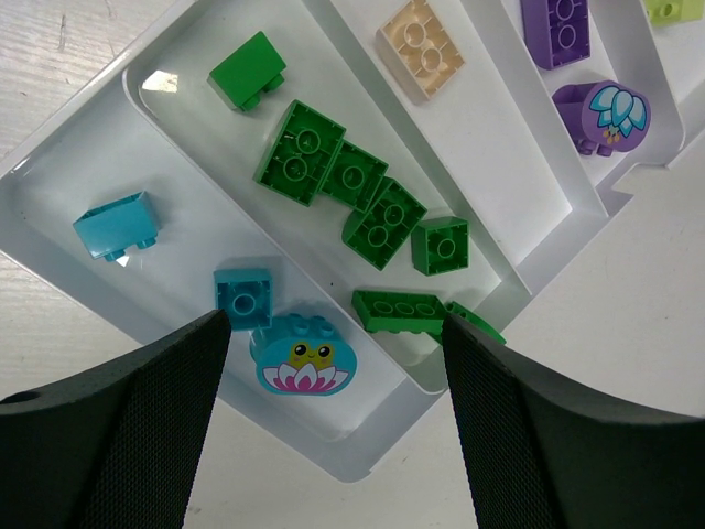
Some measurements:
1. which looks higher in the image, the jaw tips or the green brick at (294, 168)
The green brick at (294, 168) is higher in the image.
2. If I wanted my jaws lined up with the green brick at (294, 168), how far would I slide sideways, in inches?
1.0 inches left or so.
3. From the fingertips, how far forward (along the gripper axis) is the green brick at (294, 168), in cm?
I'd say 11.0 centimetres.
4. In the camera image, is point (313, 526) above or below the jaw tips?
Point (313, 526) appears below the jaw tips in the camera image.
